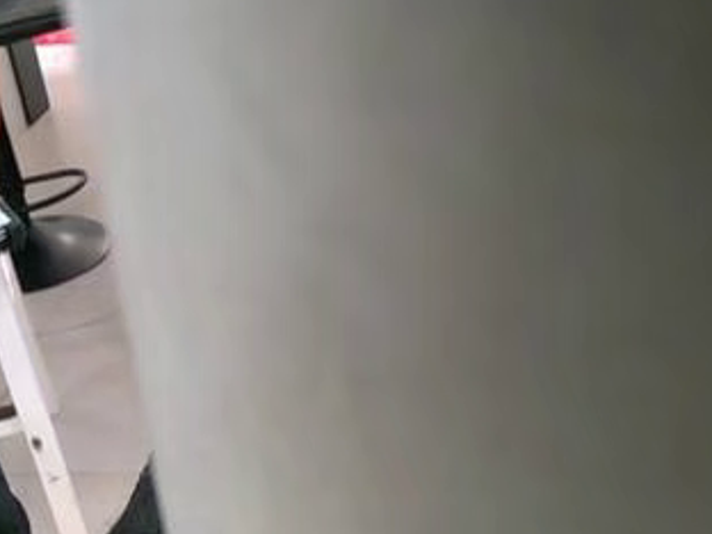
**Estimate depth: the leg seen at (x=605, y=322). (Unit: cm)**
4.6 cm, roughly.

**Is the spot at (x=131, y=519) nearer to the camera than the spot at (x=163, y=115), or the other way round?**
The spot at (x=163, y=115).

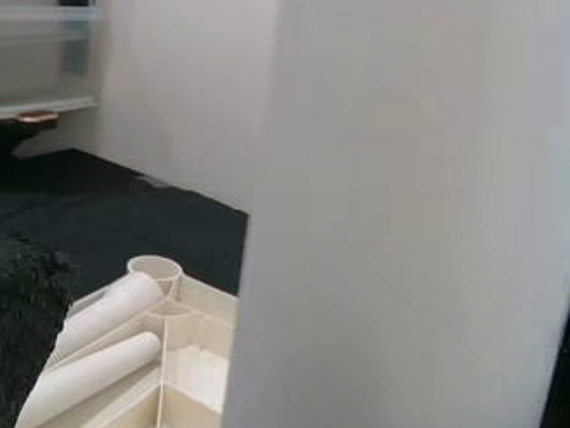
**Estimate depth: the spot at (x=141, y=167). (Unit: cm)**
90.8 cm, roughly.

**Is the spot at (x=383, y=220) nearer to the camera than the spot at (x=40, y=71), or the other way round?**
The spot at (x=383, y=220).

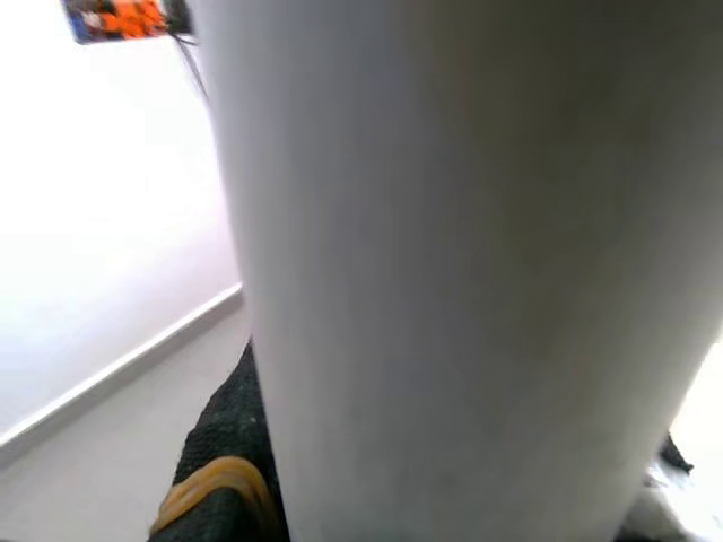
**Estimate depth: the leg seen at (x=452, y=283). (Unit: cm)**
4.7 cm, roughly.

